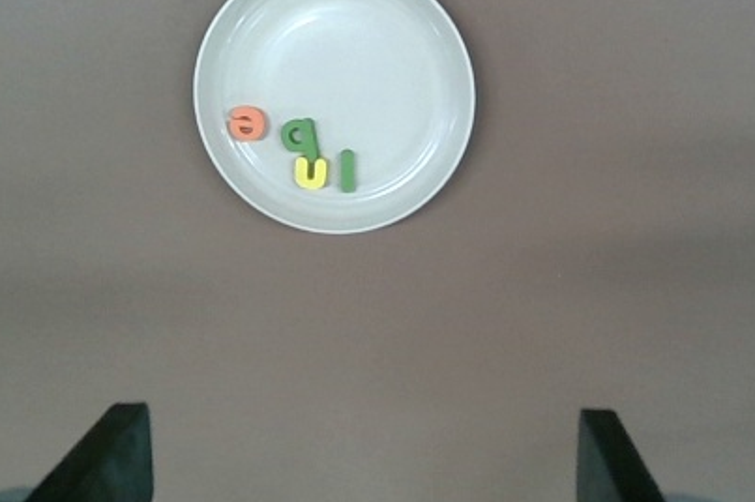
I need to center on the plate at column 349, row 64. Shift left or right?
left
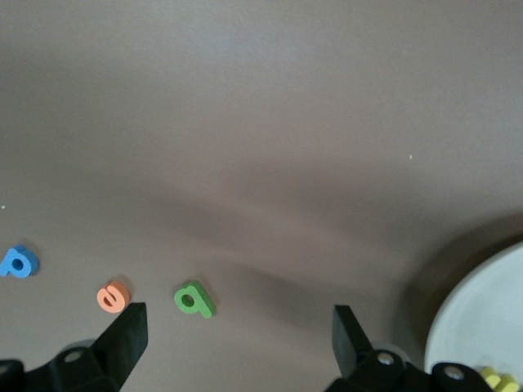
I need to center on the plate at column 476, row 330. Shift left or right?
right
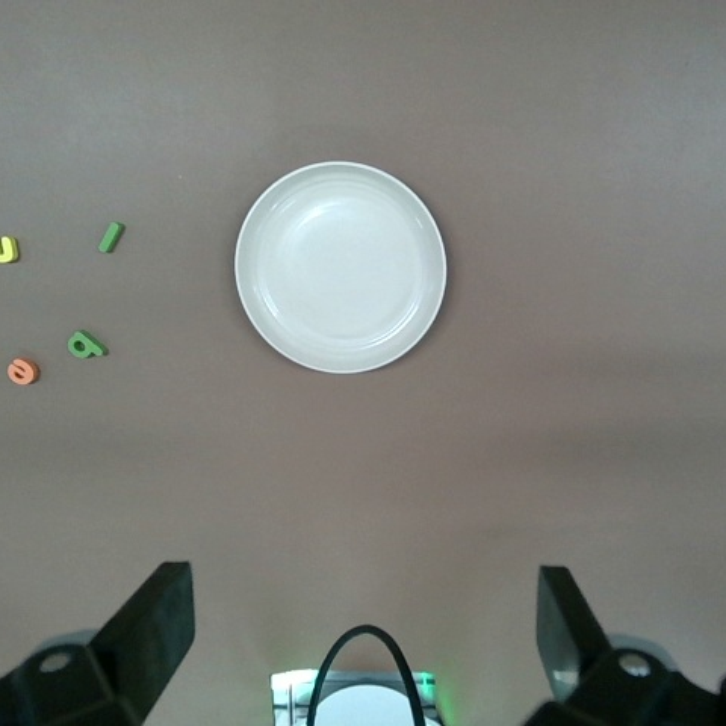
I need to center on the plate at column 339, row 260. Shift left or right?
left
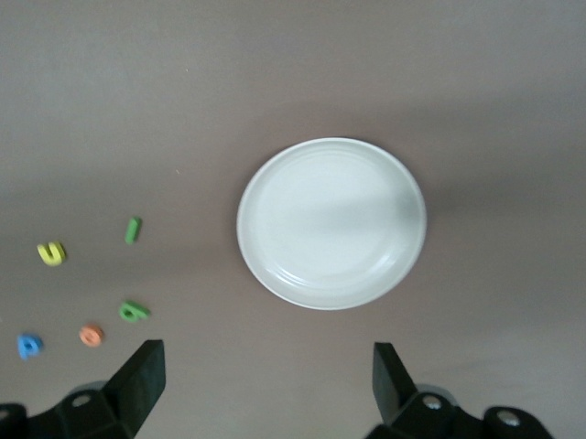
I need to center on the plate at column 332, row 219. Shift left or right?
right
